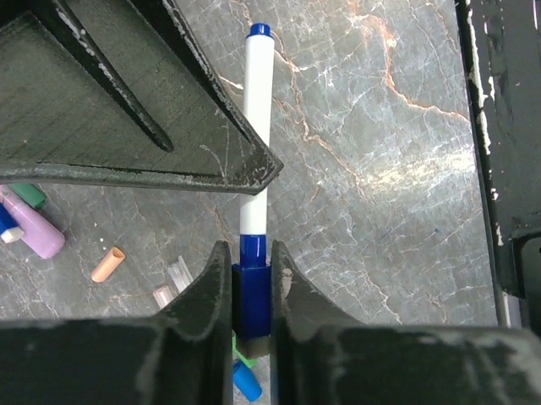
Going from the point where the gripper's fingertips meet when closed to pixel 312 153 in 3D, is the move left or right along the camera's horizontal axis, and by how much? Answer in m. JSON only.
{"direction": "right", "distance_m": 0.037}

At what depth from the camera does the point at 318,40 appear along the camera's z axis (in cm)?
24.8

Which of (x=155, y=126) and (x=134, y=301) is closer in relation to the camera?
(x=155, y=126)

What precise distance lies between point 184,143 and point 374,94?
18.9cm

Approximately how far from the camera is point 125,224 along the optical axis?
28.7 centimetres

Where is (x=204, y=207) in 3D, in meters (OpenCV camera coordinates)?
(-0.051, 0.004, 0.280)

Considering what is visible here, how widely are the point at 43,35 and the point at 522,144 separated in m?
0.283

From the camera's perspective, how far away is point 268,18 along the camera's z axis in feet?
0.811

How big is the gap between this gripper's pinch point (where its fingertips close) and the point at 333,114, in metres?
0.145

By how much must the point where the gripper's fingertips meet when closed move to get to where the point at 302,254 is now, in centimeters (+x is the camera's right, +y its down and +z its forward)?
(3.1, 2.1, 13.4)

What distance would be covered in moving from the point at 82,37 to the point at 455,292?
29.3cm

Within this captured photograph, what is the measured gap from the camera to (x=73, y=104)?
0.085 meters

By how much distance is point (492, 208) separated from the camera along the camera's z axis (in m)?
0.266

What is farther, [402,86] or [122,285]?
[122,285]

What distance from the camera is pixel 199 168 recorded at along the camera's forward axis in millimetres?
104

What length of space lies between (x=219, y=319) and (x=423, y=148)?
0.749ft

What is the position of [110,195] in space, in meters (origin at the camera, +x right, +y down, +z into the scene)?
(-0.126, -0.006, 0.283)

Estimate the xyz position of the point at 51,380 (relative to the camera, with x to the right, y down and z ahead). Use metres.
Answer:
(-0.019, 0.016, 0.031)

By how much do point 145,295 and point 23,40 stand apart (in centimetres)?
25.4

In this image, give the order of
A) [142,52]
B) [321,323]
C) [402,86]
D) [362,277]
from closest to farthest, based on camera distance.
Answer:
1. [321,323]
2. [142,52]
3. [402,86]
4. [362,277]

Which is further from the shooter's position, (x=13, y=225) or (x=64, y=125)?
(x=13, y=225)

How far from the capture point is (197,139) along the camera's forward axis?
104mm

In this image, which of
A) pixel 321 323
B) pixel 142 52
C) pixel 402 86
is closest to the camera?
pixel 321 323

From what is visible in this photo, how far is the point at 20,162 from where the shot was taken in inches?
2.96

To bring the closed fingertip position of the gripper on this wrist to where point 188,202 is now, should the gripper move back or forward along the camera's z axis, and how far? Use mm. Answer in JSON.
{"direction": "forward", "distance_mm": 131}

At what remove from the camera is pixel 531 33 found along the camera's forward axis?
239mm

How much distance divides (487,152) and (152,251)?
259 millimetres
